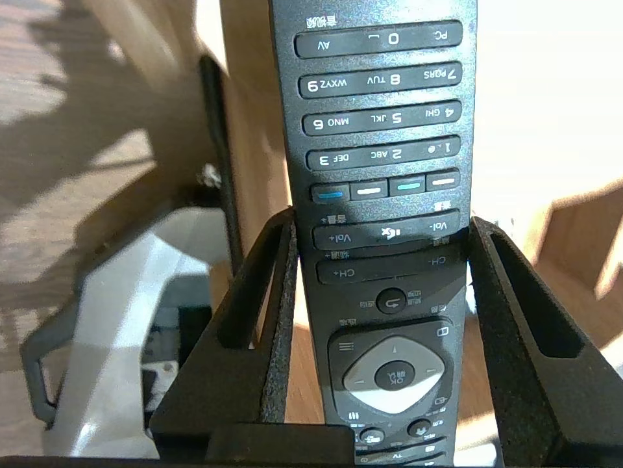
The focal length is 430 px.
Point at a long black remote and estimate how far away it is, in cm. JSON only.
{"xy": [374, 57], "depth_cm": 8.8}
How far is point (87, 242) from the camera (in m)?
0.713
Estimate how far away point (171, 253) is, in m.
0.518
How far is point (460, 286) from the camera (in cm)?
11.1
